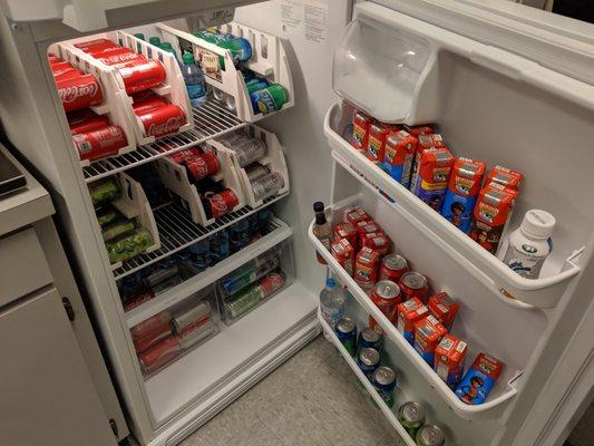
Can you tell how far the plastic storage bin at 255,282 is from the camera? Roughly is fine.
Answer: Close to 2.0 metres.
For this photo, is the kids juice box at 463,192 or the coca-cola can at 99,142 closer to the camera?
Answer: The kids juice box is in front.
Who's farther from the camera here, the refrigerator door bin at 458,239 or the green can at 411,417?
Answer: It would be the green can.
